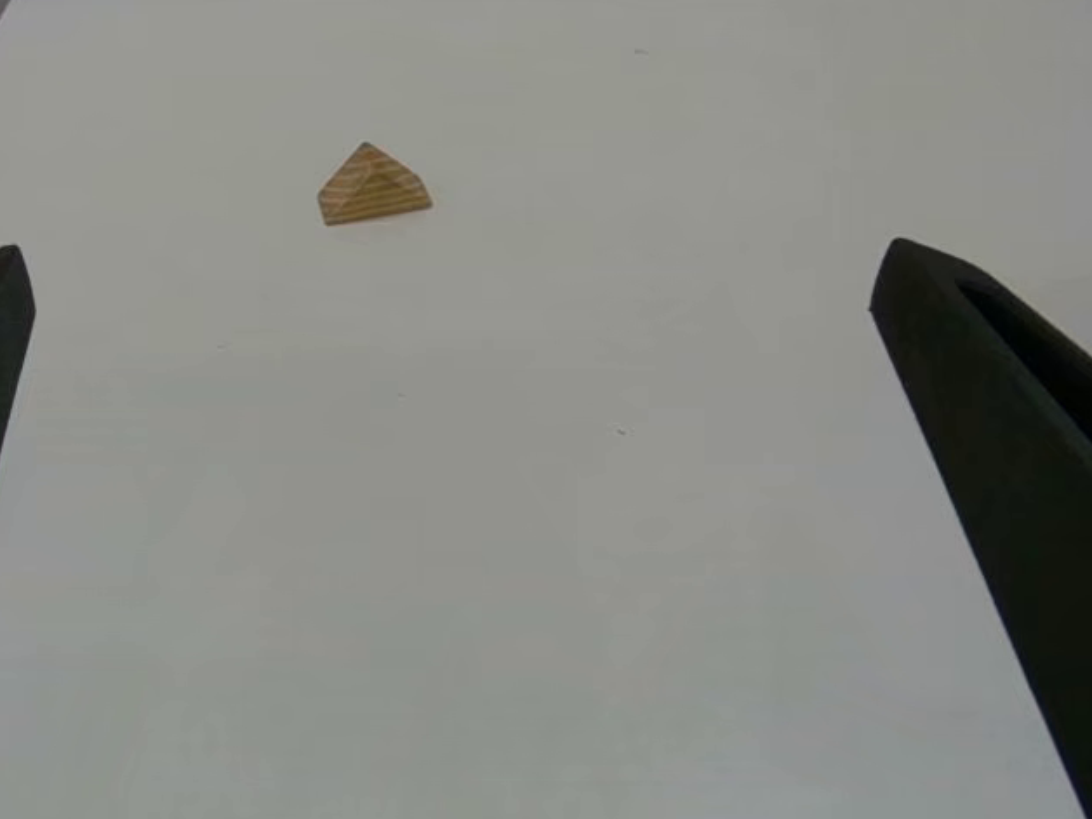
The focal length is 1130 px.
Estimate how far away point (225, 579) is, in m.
0.35
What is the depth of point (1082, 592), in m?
0.09
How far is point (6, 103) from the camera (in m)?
0.59
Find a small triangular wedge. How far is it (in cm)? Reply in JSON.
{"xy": [371, 186], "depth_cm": 49.3}
